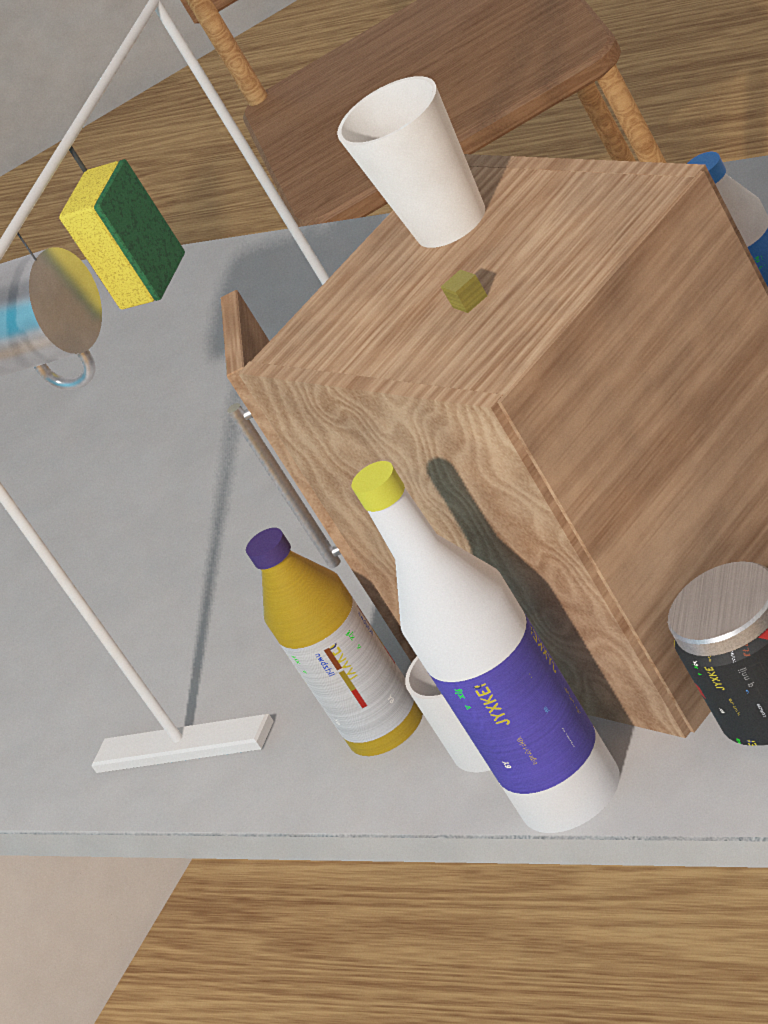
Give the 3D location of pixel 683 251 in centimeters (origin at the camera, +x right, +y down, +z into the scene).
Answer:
(20.1, -17.4, 199.1)

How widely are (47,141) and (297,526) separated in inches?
113.73

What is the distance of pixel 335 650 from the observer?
2.154m

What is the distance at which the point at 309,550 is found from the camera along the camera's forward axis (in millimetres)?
2468

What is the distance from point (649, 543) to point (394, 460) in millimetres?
183

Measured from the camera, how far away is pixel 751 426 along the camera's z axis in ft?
6.749

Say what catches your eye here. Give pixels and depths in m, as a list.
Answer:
- bottle (491,666): 1.960 m
- jar (727,646): 1.955 m

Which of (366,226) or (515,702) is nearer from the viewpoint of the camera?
(515,702)

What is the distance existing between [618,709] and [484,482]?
21.9cm

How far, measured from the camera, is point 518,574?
2.039 metres

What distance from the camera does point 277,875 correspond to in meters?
3.377

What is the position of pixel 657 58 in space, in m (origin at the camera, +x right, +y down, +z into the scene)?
(0.408, -0.676, 4.433)

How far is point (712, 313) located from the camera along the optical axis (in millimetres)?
2017

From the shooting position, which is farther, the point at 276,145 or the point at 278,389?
the point at 276,145

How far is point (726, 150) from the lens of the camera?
4.131m

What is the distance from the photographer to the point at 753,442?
2061 mm

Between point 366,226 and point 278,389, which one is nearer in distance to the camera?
point 278,389

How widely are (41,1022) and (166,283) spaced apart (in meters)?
1.199
